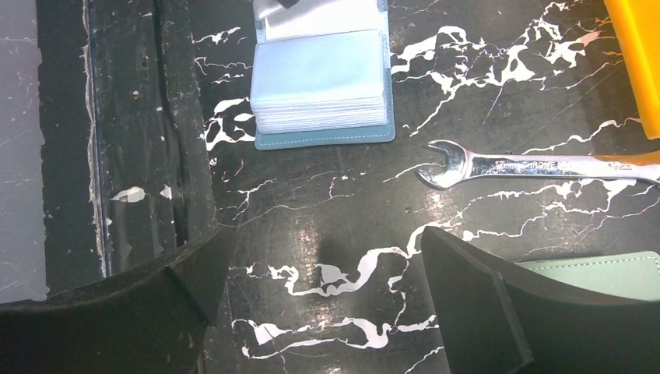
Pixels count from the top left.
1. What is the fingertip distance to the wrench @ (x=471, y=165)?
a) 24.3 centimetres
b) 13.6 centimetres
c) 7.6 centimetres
b
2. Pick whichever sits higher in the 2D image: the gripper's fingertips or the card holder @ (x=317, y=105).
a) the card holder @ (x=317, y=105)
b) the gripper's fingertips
a
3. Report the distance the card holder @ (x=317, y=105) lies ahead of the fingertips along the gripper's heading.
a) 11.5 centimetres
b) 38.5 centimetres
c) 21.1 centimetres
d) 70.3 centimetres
a
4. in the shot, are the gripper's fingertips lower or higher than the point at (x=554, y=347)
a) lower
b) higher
b
